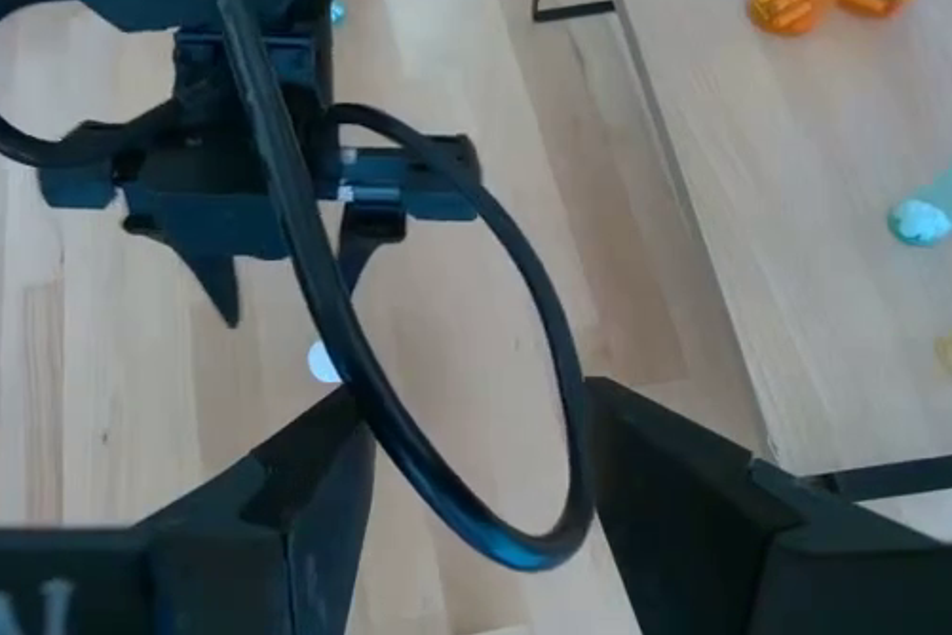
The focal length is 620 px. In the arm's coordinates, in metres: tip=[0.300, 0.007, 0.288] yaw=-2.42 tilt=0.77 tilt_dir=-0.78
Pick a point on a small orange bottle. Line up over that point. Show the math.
Small orange bottle: pixel (785, 2)
Spot straight below the gripper: (466, 527)
Gap right in the image ≈ 0.173 m
Gap up in the image ≈ 0.245 m
Image right, in the arm's axes = (cos(yaw), sin(yaw)) = (cos(-2.42), sin(-2.42)) = (-0.751, -0.661)
Image up, in the arm's axes = (-sin(yaw), cos(yaw)) = (0.661, -0.751)
Move = gap right · image right + gap up · image up = 0.173 · (-0.751, -0.661) + 0.245 · (0.661, -0.751) = (0.032, -0.298) m
Target = tip + move = (0.300, 0.007) + (0.032, -0.298) = (0.332, -0.291) m
Length of the move = √(0.032² + (-0.298)²) = 0.300 m
Lined up already (within 0.02 m)? 0.300 ≥ 0.02, so no
